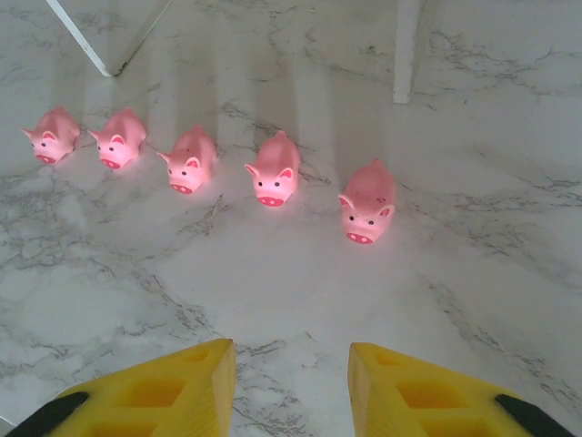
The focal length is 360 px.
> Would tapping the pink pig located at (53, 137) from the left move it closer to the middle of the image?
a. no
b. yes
b
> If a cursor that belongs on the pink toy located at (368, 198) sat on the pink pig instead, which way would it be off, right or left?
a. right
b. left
b
